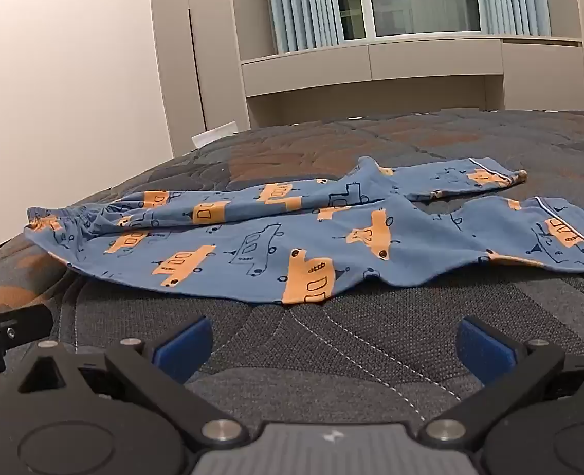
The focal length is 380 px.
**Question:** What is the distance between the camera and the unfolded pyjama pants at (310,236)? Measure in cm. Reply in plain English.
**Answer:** Somewhere near 37cm.

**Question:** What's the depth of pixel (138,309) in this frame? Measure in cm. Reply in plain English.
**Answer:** Around 29cm.

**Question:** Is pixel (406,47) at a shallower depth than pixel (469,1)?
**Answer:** yes

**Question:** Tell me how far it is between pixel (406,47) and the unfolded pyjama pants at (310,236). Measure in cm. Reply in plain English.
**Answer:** 168cm

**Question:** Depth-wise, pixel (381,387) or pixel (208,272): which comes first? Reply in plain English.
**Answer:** The nearer one is pixel (381,387).

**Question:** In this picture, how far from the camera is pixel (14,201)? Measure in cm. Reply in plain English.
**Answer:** 130cm, roughly.

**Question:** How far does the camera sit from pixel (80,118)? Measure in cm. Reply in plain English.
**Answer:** The camera is 161cm from pixel (80,118).

